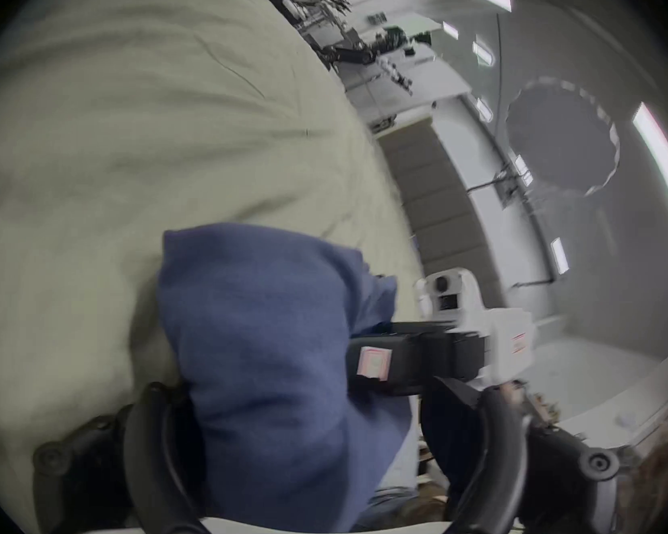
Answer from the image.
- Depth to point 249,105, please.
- Maybe 15.0 cm.
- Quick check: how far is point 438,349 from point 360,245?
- ~18.1 cm
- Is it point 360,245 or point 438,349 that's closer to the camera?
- Point 438,349 sits closer.
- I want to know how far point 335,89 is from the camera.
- Maybe 61.5 cm.
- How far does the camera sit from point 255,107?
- 15.8 cm.
